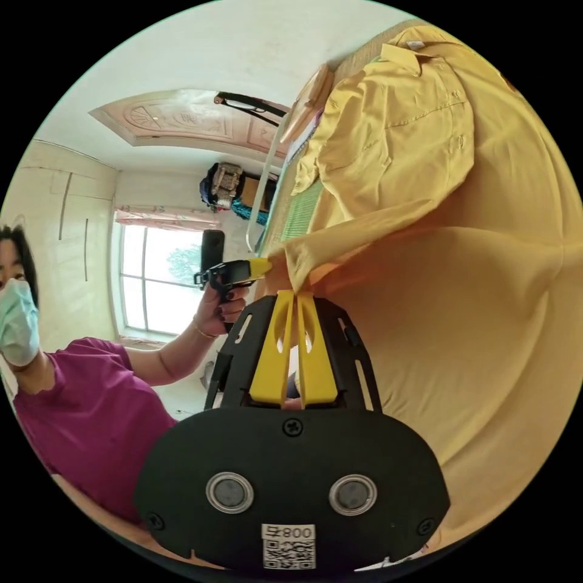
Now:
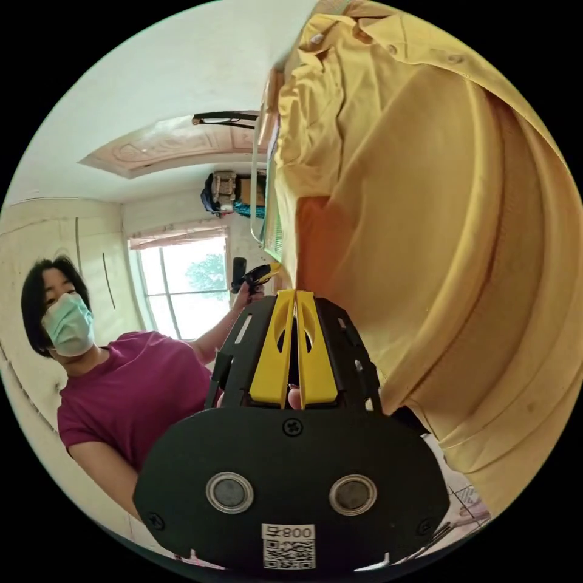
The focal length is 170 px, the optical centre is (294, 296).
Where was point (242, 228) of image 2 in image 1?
[234, 228]
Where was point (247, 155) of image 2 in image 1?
[259, 154]
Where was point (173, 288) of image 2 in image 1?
[149, 274]
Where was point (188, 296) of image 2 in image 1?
[163, 285]
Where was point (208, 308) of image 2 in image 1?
[182, 301]
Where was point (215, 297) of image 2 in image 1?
[191, 290]
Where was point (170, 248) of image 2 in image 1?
[156, 230]
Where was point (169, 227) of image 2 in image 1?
[160, 209]
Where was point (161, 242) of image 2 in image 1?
[148, 222]
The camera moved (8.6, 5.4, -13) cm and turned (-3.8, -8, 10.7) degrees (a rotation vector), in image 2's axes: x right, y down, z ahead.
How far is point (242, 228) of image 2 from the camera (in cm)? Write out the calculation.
Same point in image 1: (234, 228)
Lens distortion: small
Corrected for the turn = (234, 228) rotated by (3.8, 8, -10.7) degrees = (246, 228)
Disparity in x = 246 - 242 = 4 px, too small to triangulate
Depth by eye ≈ 298.8 cm
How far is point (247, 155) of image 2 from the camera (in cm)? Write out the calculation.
Same point in image 1: (259, 154)
Lens distortion: too large to triangulate
Depth by eye ≈ 167.9 cm
